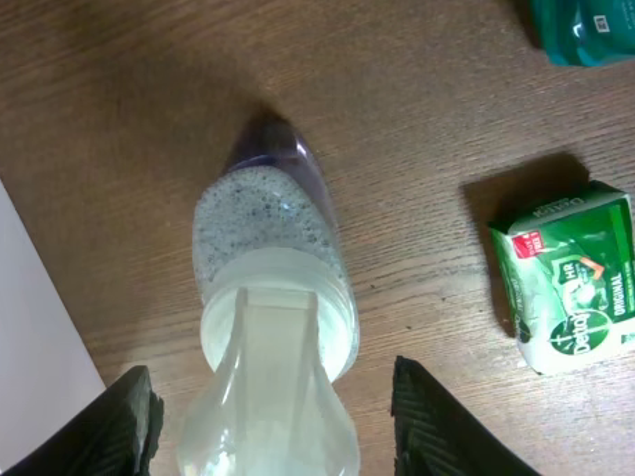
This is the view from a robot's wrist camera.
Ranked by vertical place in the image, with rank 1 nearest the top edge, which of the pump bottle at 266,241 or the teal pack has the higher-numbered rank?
the pump bottle
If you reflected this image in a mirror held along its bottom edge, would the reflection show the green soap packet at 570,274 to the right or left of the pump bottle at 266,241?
right
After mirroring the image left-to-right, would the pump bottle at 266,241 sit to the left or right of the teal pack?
right
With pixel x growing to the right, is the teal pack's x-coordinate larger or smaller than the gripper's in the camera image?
larger
